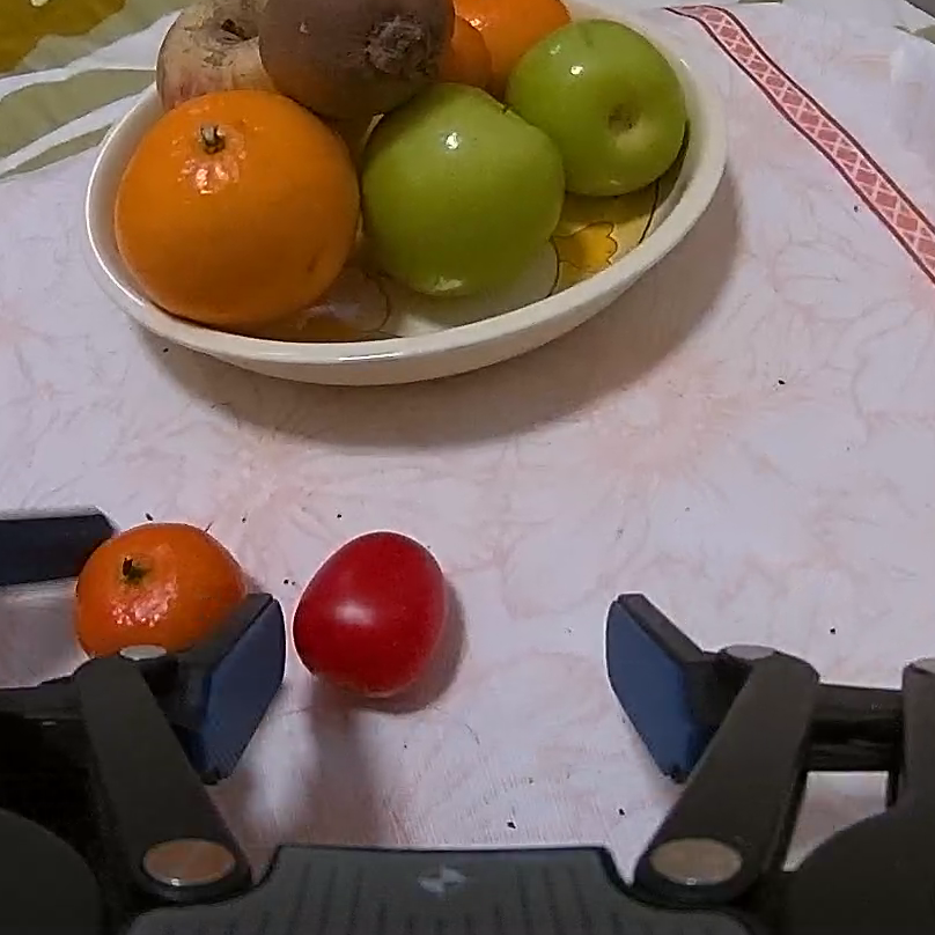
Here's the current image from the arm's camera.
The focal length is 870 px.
The small red fruit near column 370, row 612 width? I need it in cm. Reply in plain English.
Around 2.9cm, I'd say.

Estimate depth: the kiwi near column 358, row 22. I need it in cm. Reply in plain English.
Roughly 18.7cm.

